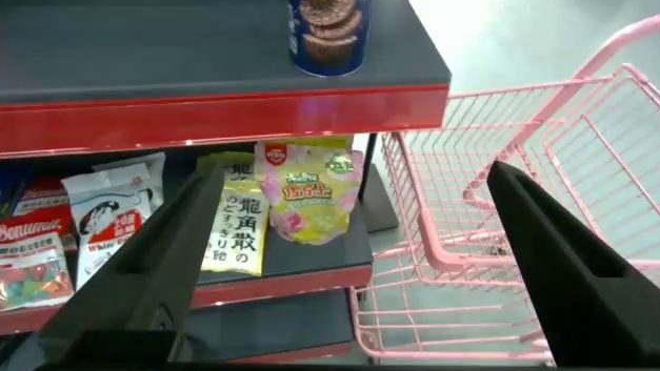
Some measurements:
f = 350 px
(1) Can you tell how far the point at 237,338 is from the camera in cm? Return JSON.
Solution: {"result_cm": 91.1}
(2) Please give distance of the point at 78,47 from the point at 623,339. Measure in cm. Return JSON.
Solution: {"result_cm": 38.4}
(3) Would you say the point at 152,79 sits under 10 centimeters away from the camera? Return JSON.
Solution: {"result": false}
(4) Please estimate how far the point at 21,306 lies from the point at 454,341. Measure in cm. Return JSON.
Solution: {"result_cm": 98.3}
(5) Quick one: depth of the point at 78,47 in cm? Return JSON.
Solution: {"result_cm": 29.5}
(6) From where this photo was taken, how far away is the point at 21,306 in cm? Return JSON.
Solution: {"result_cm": 55.9}
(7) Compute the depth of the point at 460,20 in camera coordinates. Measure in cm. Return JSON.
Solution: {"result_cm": 213.6}
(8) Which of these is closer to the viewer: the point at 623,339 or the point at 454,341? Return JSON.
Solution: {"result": "point at 623,339"}
